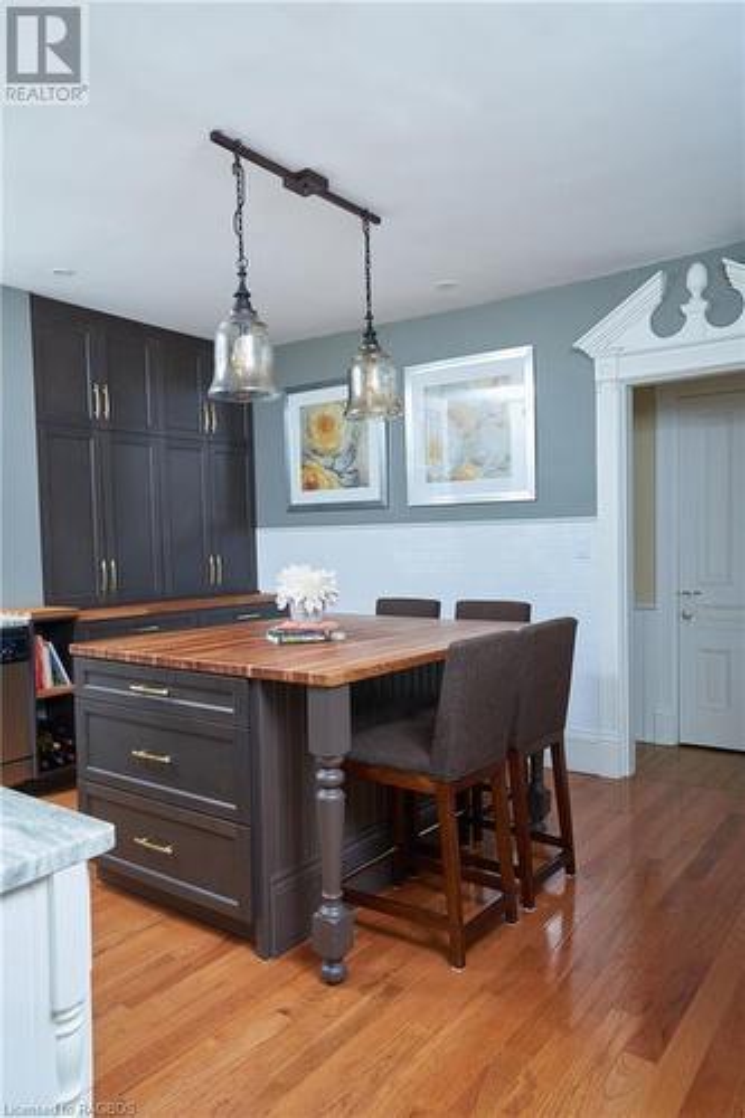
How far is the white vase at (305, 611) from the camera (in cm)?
275.0
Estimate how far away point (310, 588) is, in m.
2.686
